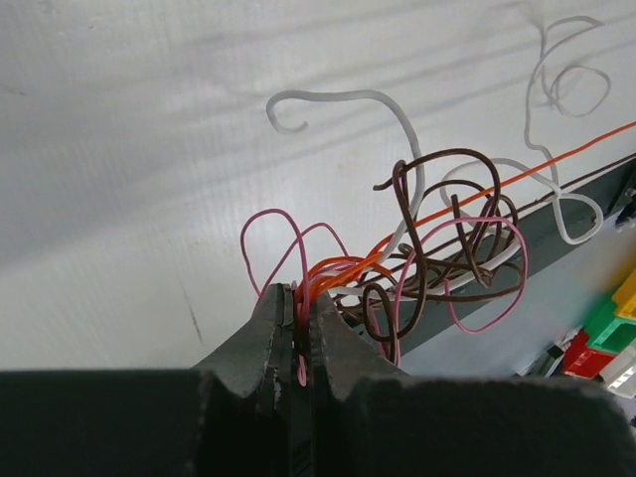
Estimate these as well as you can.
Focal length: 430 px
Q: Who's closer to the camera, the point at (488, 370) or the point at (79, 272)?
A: point at (79, 272)
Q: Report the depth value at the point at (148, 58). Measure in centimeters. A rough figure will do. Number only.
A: 16
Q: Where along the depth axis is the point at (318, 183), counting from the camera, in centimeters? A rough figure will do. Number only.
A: 25
